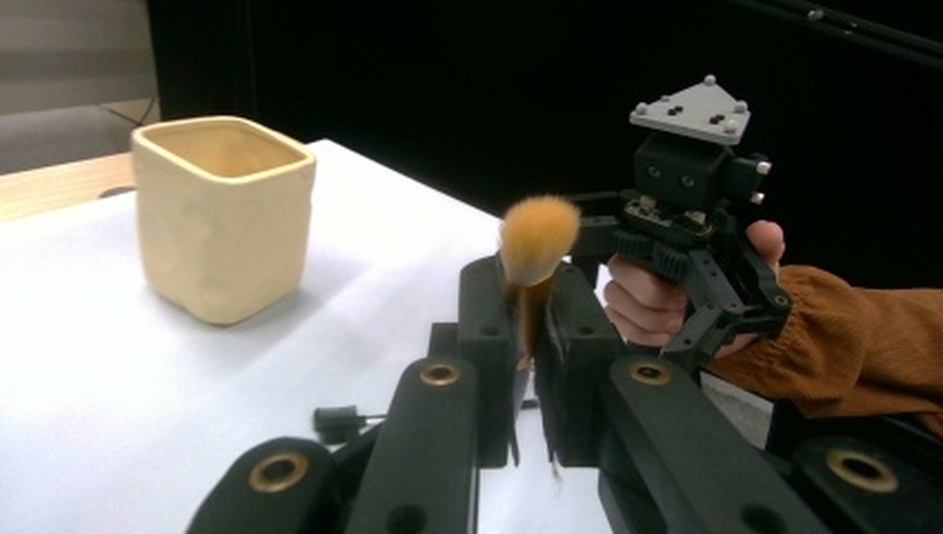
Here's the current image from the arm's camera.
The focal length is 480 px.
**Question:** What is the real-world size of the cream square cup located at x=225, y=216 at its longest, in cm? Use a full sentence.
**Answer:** Based on the photo, the length of the cream square cup located at x=225, y=216 is estimated at 13.9 cm.

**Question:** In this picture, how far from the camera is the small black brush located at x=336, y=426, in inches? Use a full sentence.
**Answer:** From where the picture was taken, the small black brush located at x=336, y=426 is about 11.0 in away.

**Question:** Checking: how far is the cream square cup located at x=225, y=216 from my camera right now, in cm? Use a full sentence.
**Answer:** The camera sees the cream square cup located at x=225, y=216 at a depth of 27.0 cm.

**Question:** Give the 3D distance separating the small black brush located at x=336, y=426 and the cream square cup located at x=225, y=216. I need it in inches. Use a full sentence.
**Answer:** distance from the small black brush located at x=336, y=426 to the cream square cup located at x=225, y=216 is roughly 5.3 in

